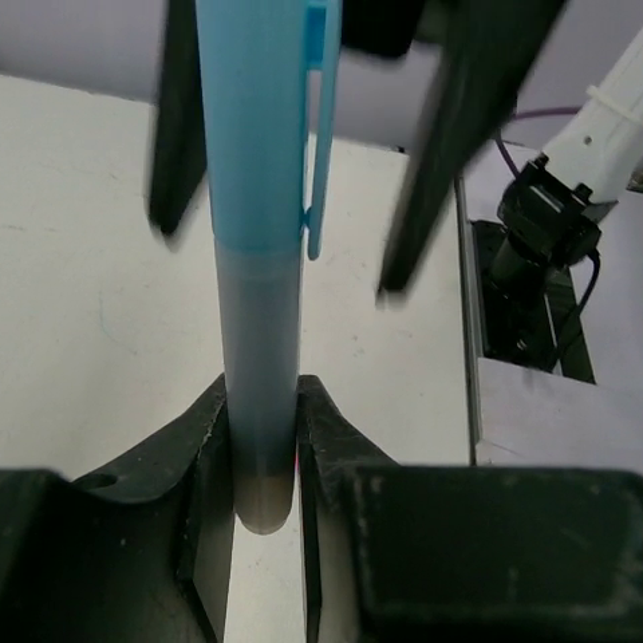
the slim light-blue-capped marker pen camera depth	7 centimetres
